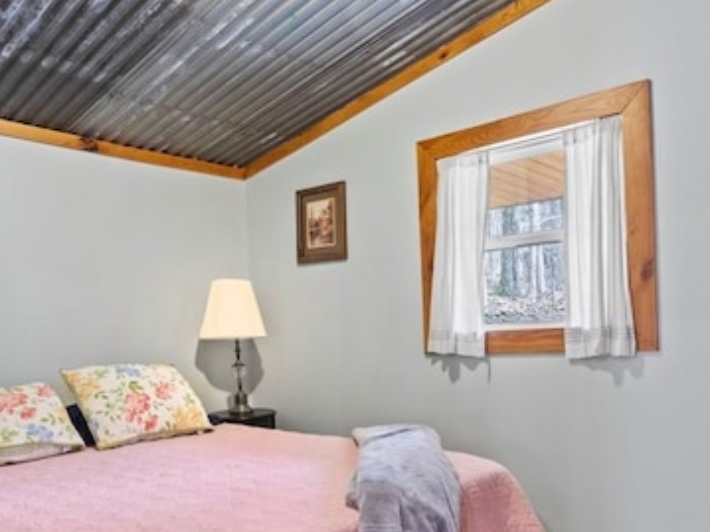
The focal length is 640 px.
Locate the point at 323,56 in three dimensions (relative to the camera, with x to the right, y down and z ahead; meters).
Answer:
(-0.15, -0.96, 3.08)

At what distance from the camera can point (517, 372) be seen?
2.91 meters

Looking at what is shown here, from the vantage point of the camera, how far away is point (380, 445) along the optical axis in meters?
2.06

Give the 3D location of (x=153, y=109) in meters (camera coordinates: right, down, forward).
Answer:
(-1.02, -0.78, 3.32)

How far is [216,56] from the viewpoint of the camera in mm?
2944

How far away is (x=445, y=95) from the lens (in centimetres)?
324

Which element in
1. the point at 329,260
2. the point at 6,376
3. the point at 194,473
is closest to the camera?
the point at 194,473

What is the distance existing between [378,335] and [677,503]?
1598 mm

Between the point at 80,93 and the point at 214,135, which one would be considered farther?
the point at 214,135

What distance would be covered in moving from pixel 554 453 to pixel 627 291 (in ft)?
2.55

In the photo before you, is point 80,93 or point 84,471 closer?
point 84,471

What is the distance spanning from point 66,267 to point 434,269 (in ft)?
6.12

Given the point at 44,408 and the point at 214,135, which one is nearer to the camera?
the point at 44,408

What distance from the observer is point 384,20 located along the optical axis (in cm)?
288

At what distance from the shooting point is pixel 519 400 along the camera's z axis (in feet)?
9.50

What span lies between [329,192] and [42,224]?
150 centimetres

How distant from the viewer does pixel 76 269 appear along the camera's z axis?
3.33 metres

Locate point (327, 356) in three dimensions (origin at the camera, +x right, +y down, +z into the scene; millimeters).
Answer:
(-158, 527, 3652)

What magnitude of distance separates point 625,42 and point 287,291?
219cm

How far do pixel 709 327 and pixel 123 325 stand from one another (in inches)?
111

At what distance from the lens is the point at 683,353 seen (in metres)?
2.49

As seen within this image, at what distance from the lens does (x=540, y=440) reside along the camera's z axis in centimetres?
282

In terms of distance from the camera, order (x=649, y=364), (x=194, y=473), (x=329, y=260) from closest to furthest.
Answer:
(x=194, y=473)
(x=649, y=364)
(x=329, y=260)
